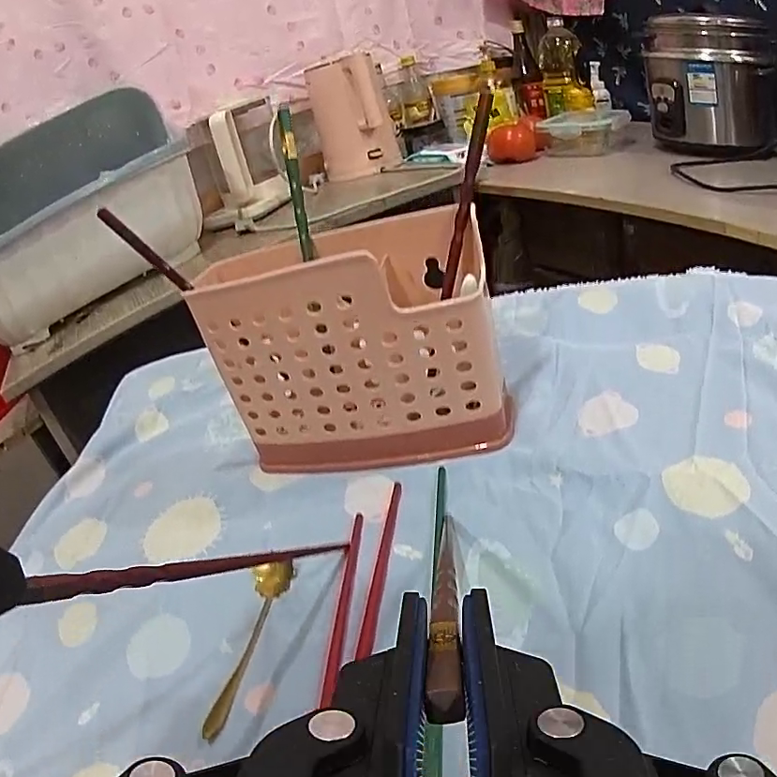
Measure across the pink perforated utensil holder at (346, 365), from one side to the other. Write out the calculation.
Actual span ≈ 16.1 cm
Opposite edges: (325, 233), (372, 467)
Span in the image = √((372 - 325)² + (467 - 233)²) = 239 px
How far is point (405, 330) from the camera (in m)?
0.33
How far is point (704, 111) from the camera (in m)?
0.77
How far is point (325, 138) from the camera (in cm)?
97.2
